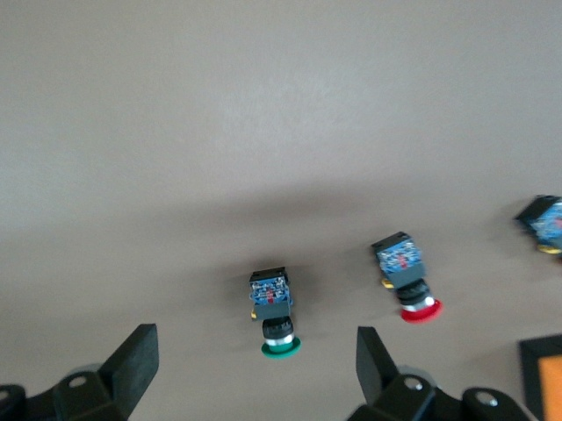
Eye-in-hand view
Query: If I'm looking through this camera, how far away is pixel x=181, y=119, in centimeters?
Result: 31.2 centimeters
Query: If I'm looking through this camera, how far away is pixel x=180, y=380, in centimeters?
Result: 35.6 centimeters
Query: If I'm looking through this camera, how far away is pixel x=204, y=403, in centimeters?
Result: 35.9 centimeters
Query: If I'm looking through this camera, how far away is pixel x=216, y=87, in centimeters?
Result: 30.7 centimeters
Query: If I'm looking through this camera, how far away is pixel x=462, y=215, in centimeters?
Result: 31.9 centimeters
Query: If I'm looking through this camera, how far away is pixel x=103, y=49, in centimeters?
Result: 30.4 centimeters
